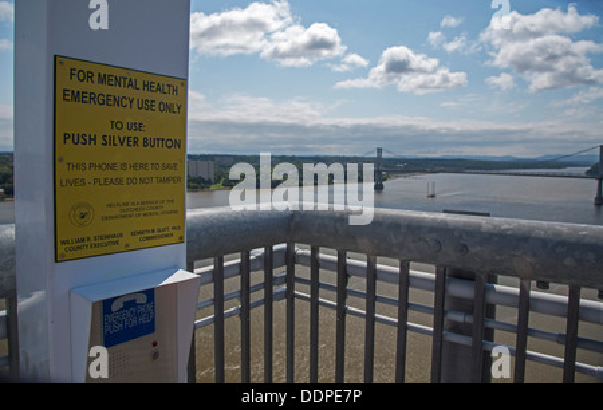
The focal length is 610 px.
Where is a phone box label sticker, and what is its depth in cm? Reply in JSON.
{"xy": [129, 318], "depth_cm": 148.2}
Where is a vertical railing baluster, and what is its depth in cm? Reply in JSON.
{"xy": [290, 312], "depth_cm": 219.0}
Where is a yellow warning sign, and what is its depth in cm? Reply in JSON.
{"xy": [117, 158], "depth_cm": 145.2}
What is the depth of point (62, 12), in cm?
134.0
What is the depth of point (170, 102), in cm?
156.4
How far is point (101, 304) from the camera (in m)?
1.42
